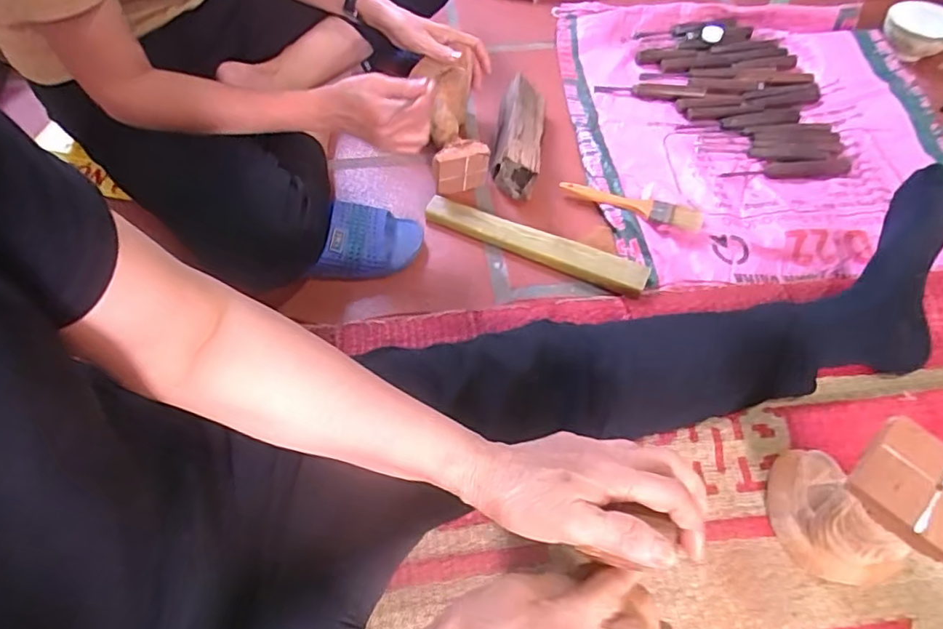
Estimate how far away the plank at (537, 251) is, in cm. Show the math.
Edge pixels: (426, 210), (646, 284)
Real size ≈ 28.6 cm
Apparent size = √((646 - 426)² + (284 - 210)²) = 232 px
Focal length ≈ 570 px
Distance from the camera = focal length · real size / apparent size = 570 · 28.6 / 232 = 70.3 cm
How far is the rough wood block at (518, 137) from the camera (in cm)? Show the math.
Edge pixels: (528, 80), (510, 198)
Real size ≈ 16.4 cm
Apparent size = √((528 - 510)² + (198 - 80)²) = 119 px
Distance from the camera = focal length · real size / apparent size = 570 · 16.4 / 119 = 78.6 cm
